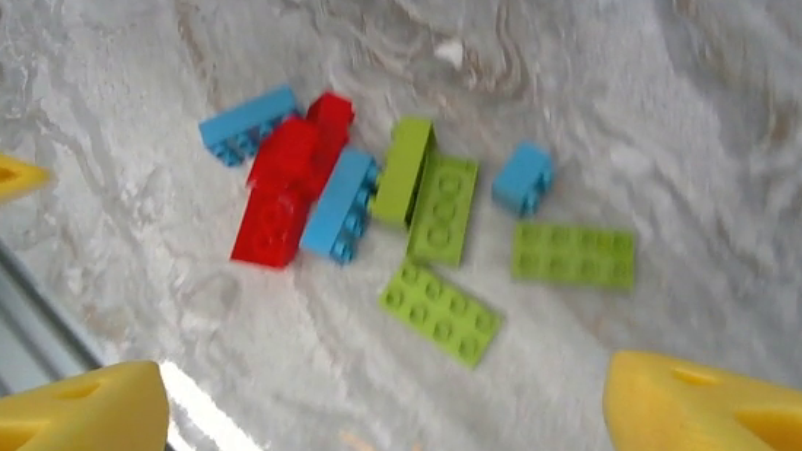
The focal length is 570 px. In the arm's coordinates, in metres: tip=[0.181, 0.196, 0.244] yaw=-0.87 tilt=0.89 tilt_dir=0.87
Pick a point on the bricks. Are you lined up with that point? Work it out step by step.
Bricks: pixel (347, 203)
Where the gripper would land if it went straight down: (472, 412)
Offset right in the image ~ -0.060 m
Offset up in the image ~ 0.111 m
Image right, in the arm's axes = (cos(yaw), sin(yaw)) = (cos(-0.87), sin(-0.87)) = (0.645, -0.764)
Image up, in the arm's axes = (-sin(yaw), cos(yaw)) = (0.764, 0.645)
Move = offset right * image right + offset up * image up = -0.060 * (0.645, -0.764) + 0.111 * (0.764, 0.645) = (0.046, 0.117) m
Goal = tip + move = (0.181, 0.196) + (0.046, 0.117) = (0.227, 0.313) m
Length of the move = sqrt(0.046**2 + 0.117**2) = 0.126 m
Lined up (within 0.02 m)? 0.126 >= 0.02, so no
